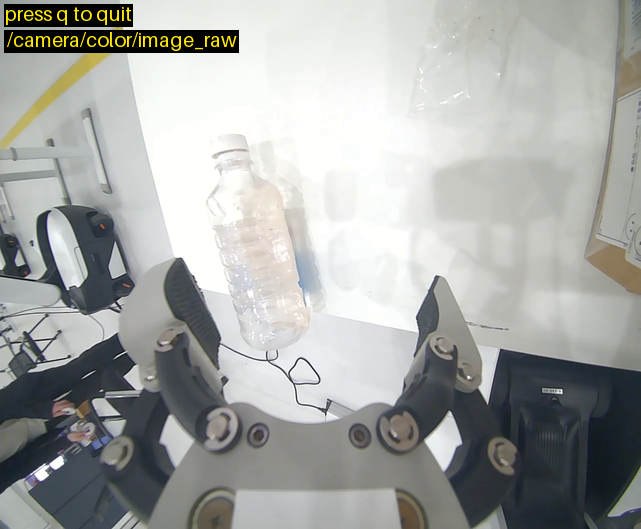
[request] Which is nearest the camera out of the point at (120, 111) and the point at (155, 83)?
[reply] The point at (155, 83).
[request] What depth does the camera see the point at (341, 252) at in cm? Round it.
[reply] 22 cm.
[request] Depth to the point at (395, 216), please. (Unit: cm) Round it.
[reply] 19 cm.
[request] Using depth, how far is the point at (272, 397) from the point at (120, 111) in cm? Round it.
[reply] 176 cm.
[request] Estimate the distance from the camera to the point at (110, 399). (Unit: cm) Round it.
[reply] 116 cm.
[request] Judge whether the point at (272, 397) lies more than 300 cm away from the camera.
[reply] No.
